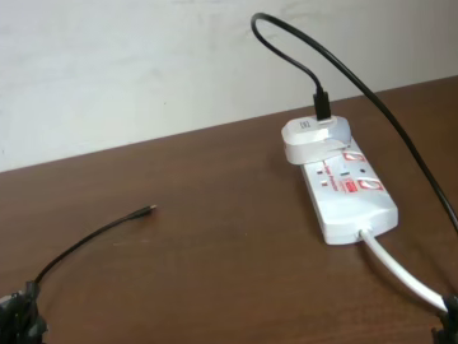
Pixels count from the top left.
<question>Is the white elongated power strip seen at (354, 204) positioned to the left or right of the gripper in this frame?</question>
<answer>Right.</answer>
<question>Camera view: the white adapter seen at (317, 139) left or right of the gripper?</question>
<answer>Right.</answer>
<question>Along the gripper's forward direction, how far do the fingertips have left to the white elongated power strip seen at (354, 204), in centimeters? No need to be exact.</question>
<answer>24 cm.</answer>
<question>How far should the end effector advance along its axis to be level with the white adapter seen at (317, 139), in centimeters? No need to be exact.</question>
<answer>32 cm.</answer>
